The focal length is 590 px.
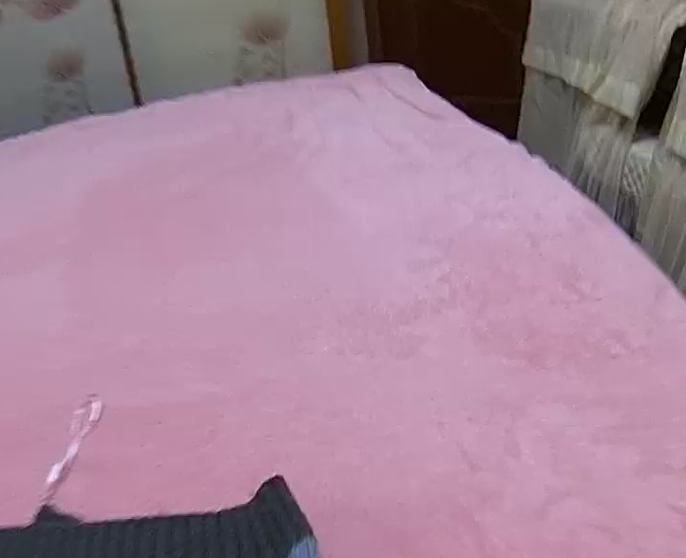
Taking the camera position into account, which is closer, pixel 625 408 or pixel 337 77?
pixel 625 408

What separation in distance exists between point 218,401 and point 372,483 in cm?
11.9

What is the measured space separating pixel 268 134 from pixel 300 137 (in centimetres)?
6.9

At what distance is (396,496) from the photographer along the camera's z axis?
280 millimetres

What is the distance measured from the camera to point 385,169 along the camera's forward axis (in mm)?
702

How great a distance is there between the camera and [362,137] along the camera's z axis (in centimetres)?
84.3

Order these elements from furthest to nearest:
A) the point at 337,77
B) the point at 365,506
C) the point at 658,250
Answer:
the point at 337,77, the point at 658,250, the point at 365,506

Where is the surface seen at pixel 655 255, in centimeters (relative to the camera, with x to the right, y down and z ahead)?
(65.5, -9.0, 110.2)

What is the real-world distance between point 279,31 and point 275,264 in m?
1.689

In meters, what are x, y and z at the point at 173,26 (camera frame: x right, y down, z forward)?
(-0.539, -0.930, 1.875)

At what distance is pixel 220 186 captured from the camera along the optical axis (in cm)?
71.6

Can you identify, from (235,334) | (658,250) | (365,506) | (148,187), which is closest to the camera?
(365,506)

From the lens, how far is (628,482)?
28.3 centimetres

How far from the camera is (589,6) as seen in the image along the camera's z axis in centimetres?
132.5

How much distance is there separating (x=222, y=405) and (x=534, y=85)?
166.4 centimetres

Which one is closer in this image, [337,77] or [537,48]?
[337,77]

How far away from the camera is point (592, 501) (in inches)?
10.70

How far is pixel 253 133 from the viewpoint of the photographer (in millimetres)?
935

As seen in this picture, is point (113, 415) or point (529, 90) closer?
point (113, 415)

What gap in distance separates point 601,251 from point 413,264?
0.177 m

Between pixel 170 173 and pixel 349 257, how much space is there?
0.405 metres

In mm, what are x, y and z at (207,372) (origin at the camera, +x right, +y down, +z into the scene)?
(-91, 62, 380)

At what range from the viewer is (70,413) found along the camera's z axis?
1.150 feet
